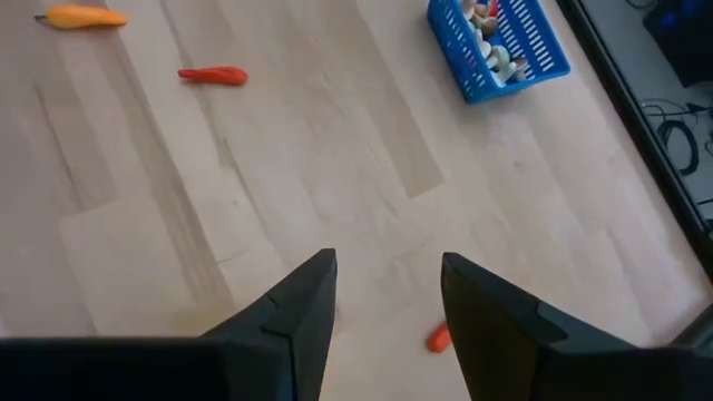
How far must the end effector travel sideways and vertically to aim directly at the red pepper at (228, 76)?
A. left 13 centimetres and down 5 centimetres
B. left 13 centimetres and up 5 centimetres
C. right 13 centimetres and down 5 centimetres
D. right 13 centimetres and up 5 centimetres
B
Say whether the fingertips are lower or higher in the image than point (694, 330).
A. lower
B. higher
B
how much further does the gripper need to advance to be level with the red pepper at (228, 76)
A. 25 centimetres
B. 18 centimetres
A
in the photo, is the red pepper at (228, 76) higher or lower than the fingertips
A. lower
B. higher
B
